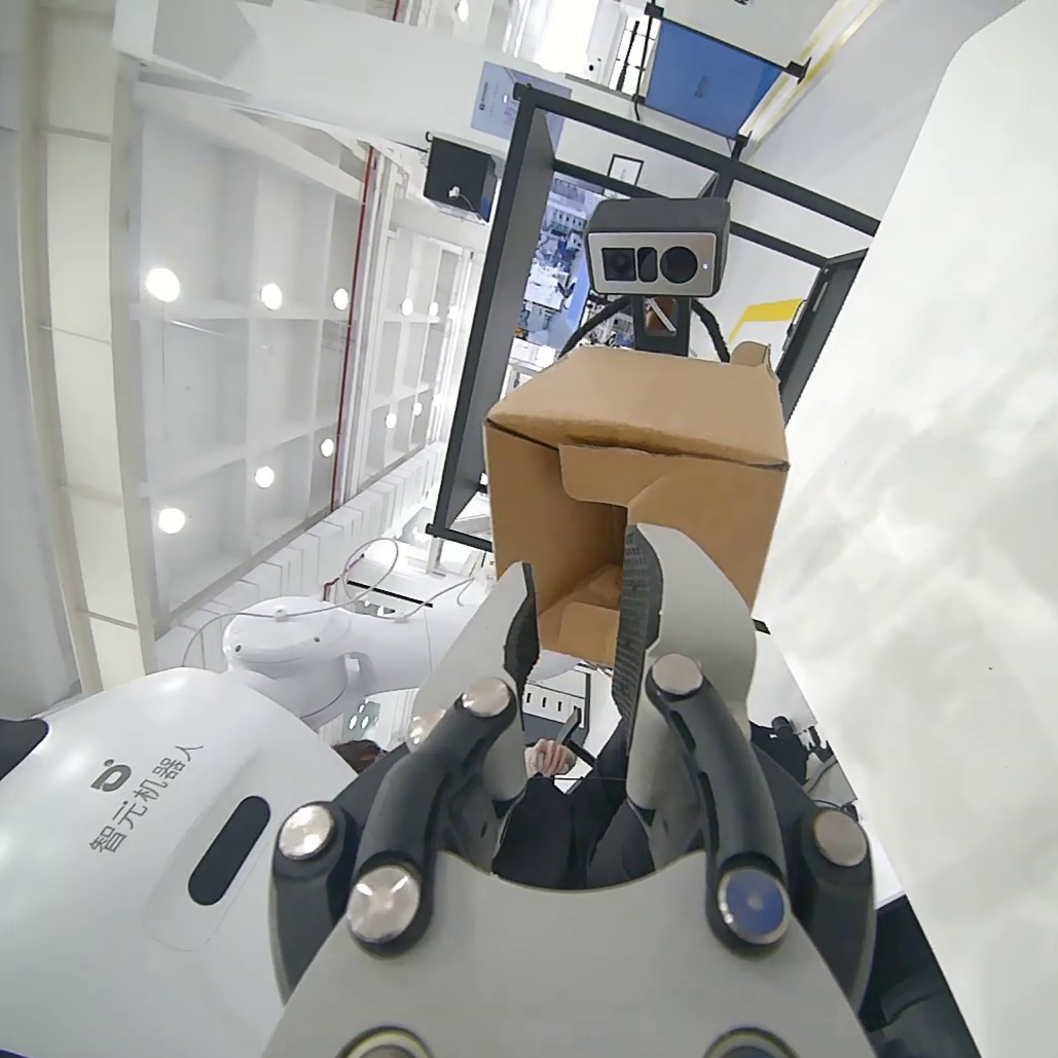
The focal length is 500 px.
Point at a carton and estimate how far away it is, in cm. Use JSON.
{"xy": [613, 439], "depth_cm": 13.8}
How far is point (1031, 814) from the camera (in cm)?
22.7
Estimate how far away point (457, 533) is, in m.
1.00
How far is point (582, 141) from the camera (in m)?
3.57
